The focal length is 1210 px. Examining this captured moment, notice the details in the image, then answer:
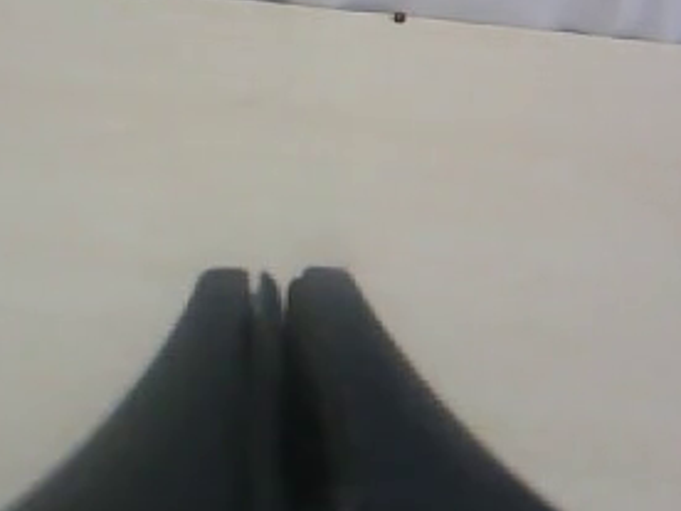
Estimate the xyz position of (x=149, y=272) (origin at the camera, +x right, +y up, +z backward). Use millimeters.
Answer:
(-72, -6, -460)

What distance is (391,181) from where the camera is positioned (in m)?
0.535

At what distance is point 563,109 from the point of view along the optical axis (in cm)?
61.3

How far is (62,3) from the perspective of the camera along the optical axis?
634mm

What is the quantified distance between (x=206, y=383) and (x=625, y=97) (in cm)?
56.9

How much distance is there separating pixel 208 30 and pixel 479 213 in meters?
0.196

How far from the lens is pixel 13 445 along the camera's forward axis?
0.384 m

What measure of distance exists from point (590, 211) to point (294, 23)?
205mm

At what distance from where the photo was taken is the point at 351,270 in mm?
479

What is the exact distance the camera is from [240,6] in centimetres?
66.2

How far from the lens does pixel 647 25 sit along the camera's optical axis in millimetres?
688

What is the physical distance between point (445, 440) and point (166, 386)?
2.1 cm

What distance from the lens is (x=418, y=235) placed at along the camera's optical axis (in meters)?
0.505

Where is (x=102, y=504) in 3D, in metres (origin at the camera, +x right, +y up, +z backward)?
(-0.014, -0.015, -0.075)

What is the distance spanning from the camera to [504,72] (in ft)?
2.090

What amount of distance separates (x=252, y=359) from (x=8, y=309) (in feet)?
1.159

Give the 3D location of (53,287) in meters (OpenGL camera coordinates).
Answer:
(-0.105, -0.012, -0.446)

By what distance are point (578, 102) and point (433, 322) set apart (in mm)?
208
